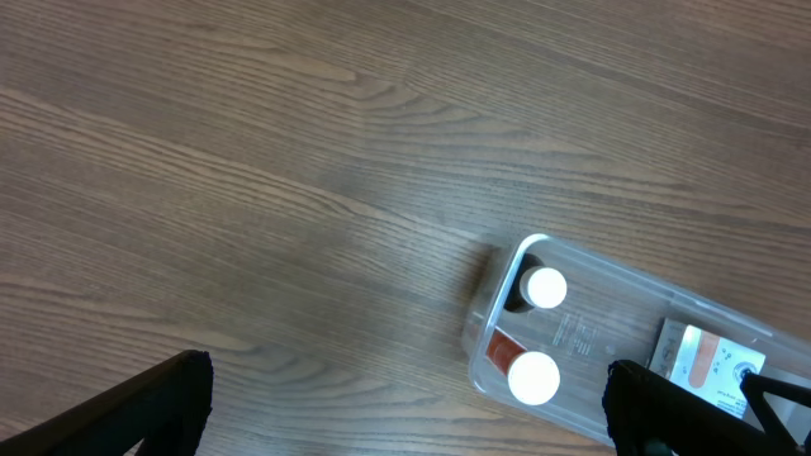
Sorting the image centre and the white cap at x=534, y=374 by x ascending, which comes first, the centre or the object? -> The centre.
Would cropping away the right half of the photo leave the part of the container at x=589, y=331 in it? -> No.
